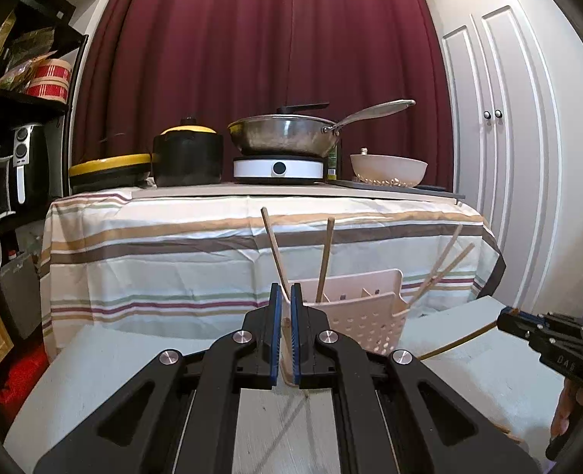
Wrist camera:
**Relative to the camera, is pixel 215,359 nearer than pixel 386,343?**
yes

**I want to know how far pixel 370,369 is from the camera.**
7.0 centimeters

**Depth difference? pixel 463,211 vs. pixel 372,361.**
45.1 centimeters

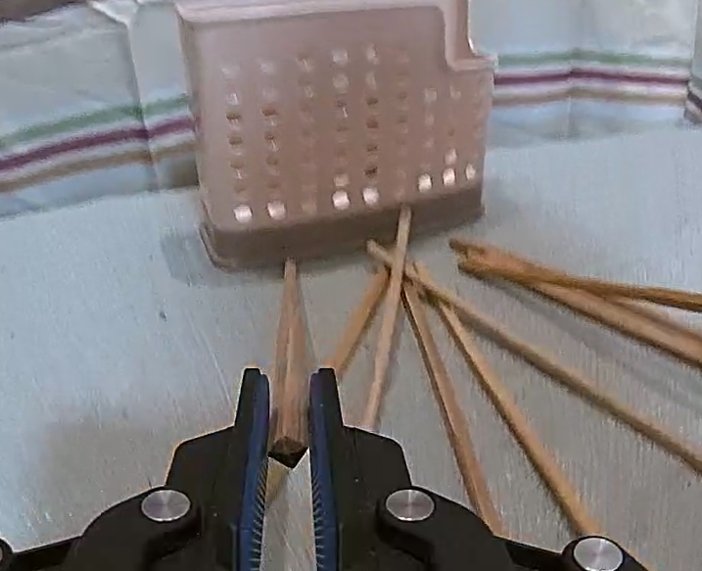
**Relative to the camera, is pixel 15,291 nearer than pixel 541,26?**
yes

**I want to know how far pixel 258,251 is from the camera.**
34.6 centimeters

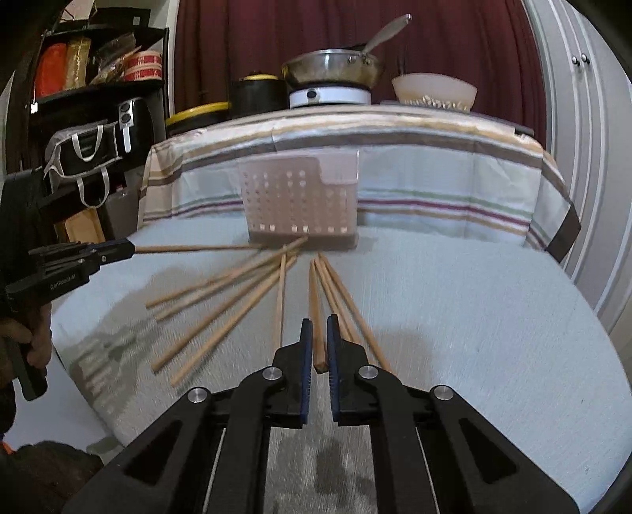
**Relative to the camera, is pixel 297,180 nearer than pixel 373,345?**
no

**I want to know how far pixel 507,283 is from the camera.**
26.2 centimeters

